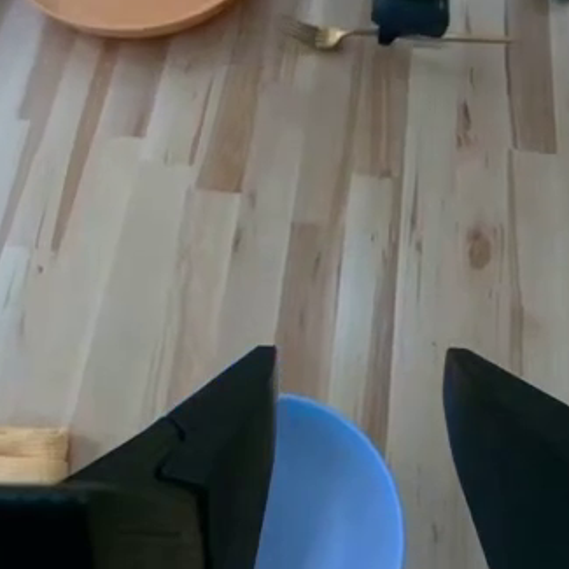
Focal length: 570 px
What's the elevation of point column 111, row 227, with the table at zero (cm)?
0.0 cm

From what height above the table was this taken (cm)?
41.4 cm

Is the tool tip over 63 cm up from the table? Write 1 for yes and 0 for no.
0

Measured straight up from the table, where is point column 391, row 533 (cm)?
4.8 cm

